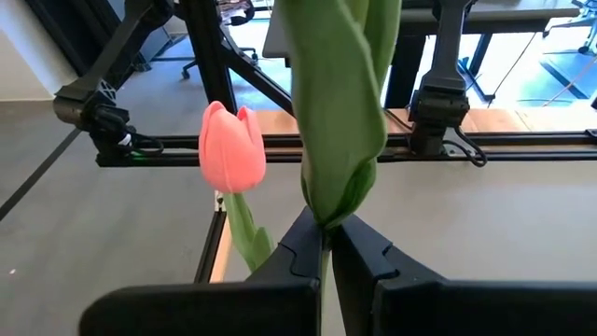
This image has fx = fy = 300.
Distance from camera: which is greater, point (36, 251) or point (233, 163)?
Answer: point (36, 251)
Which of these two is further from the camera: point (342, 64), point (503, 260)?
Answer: point (503, 260)
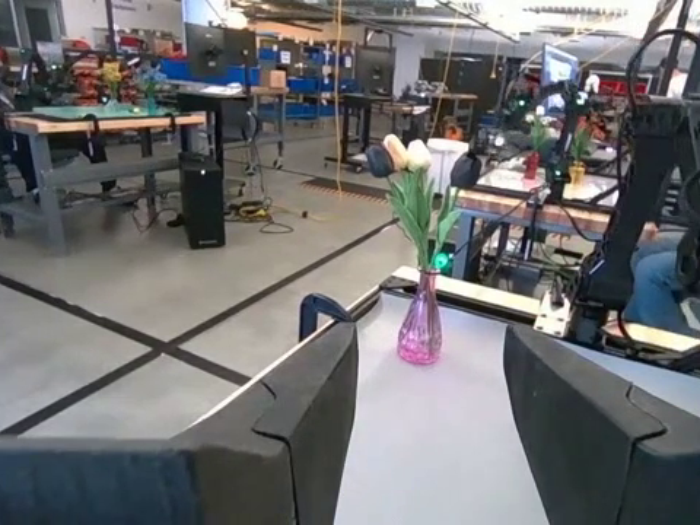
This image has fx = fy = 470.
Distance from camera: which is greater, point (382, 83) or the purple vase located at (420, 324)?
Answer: point (382, 83)
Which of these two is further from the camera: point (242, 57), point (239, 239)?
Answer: point (242, 57)
